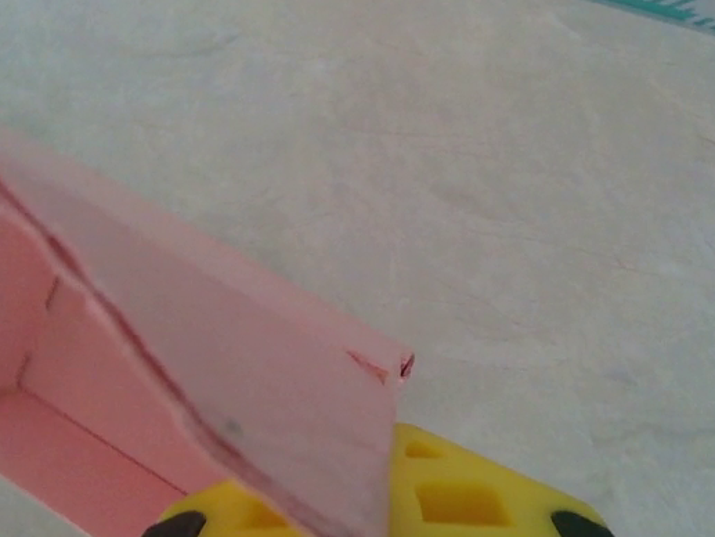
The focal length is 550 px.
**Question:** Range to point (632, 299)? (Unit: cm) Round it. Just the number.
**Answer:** 28

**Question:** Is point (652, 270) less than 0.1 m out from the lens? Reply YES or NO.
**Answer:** NO

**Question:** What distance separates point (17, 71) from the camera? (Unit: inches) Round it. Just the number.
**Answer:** 12

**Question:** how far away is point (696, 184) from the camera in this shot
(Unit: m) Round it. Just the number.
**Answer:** 0.31

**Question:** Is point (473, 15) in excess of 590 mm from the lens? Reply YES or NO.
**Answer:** NO

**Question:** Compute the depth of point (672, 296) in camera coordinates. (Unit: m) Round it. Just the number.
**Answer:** 0.28

